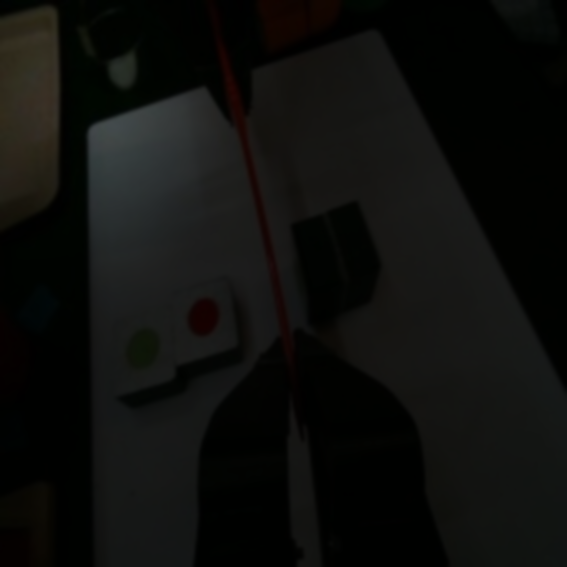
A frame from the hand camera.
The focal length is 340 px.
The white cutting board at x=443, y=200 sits 9.6 inches from the camera.
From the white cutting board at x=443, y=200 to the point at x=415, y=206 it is 0.8 inches.
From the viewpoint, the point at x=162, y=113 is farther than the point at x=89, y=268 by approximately 2.2 inches.
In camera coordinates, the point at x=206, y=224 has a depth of 10.0 inches.
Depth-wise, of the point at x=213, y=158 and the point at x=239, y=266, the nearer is the point at x=239, y=266.
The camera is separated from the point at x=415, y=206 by 9.6 inches.
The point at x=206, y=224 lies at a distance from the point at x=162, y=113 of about 4.3 inches.
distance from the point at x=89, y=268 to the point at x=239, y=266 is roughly 4.5 inches
